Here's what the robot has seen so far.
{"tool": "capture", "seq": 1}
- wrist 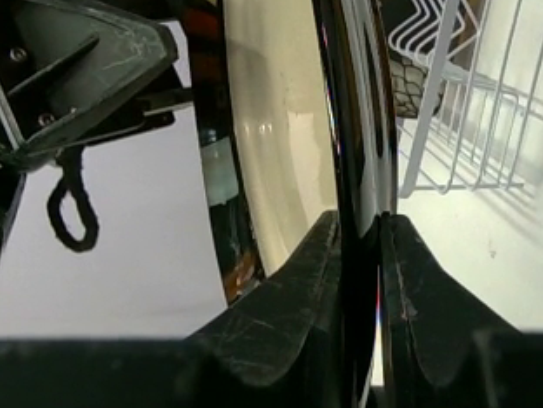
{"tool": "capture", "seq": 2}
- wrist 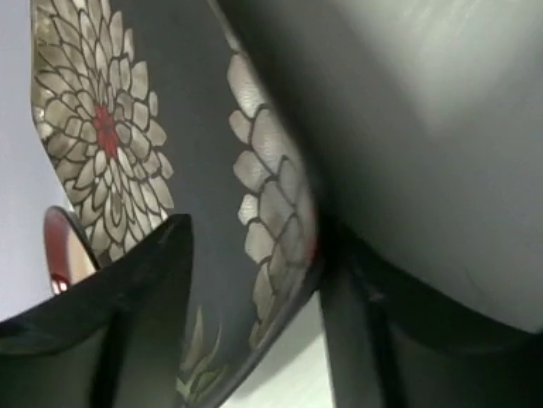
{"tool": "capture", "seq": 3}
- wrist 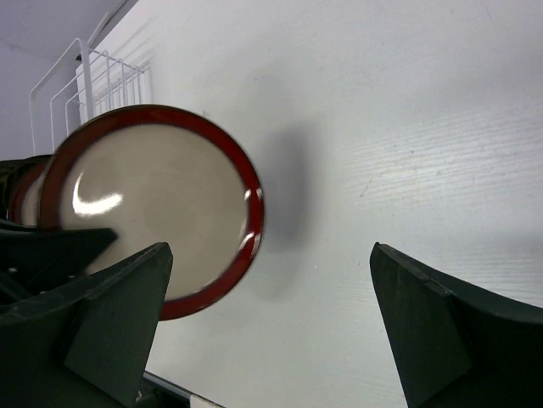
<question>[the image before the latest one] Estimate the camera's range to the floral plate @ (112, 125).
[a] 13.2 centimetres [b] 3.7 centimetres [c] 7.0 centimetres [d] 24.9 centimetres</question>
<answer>[d] 24.9 centimetres</answer>
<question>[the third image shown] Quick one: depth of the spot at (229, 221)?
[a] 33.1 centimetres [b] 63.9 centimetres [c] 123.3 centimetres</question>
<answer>[a] 33.1 centimetres</answer>
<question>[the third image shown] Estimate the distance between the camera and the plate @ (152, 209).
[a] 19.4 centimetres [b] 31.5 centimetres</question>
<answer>[b] 31.5 centimetres</answer>
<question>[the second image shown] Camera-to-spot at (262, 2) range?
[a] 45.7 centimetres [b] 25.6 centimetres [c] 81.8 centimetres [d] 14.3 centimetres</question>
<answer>[d] 14.3 centimetres</answer>
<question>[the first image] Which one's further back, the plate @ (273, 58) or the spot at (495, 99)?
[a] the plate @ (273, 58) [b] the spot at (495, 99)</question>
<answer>[b] the spot at (495, 99)</answer>
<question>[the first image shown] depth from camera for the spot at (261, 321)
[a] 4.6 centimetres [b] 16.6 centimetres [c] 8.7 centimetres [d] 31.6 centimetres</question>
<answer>[c] 8.7 centimetres</answer>
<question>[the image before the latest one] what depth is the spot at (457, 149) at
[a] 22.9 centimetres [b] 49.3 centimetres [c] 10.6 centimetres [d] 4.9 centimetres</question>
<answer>[c] 10.6 centimetres</answer>
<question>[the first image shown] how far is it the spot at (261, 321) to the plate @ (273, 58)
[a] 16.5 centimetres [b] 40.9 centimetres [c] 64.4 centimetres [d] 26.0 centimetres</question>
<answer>[a] 16.5 centimetres</answer>
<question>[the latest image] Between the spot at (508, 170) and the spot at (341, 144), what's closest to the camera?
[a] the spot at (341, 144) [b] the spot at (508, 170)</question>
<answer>[b] the spot at (508, 170)</answer>
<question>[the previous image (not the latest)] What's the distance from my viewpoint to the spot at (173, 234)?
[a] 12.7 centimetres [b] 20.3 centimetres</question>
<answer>[a] 12.7 centimetres</answer>
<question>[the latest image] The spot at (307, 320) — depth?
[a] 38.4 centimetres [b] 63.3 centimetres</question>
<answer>[a] 38.4 centimetres</answer>
